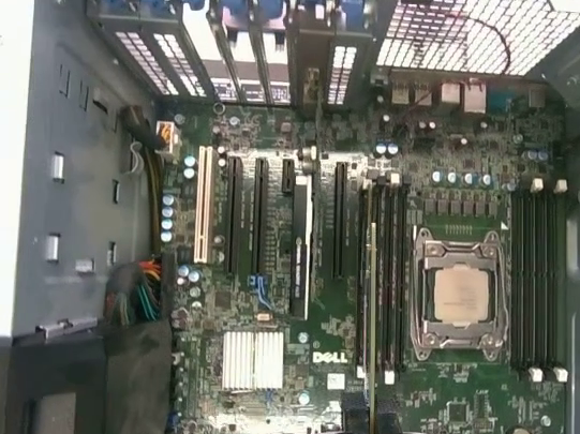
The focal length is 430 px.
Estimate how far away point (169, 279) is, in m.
0.305
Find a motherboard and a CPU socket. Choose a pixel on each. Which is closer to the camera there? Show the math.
Motherboard: pixel (301, 286), depth ≈ 25.9 cm
CPU socket: pixel (458, 311), depth ≈ 32.9 cm
Depths: 25.9 < 32.9
Closer: motherboard
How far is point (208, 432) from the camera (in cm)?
31.5
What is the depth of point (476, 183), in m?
0.343
